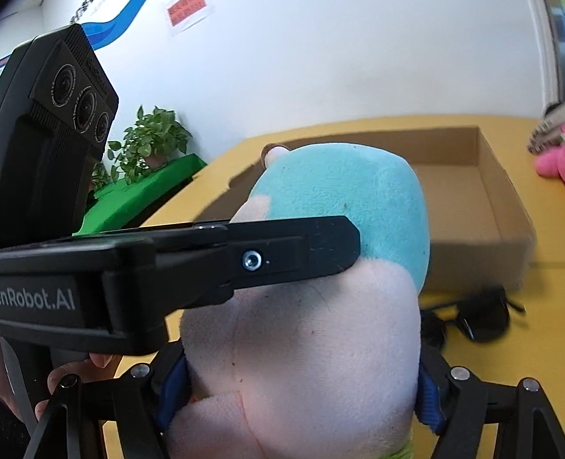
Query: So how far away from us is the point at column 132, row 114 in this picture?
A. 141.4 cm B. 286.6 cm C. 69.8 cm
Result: A
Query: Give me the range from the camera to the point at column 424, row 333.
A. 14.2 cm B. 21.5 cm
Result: B
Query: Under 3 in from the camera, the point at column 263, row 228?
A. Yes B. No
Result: A
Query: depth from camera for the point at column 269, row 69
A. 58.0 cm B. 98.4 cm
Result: B
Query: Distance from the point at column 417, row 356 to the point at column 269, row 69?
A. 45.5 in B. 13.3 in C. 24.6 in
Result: A
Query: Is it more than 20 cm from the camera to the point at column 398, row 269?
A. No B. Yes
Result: A
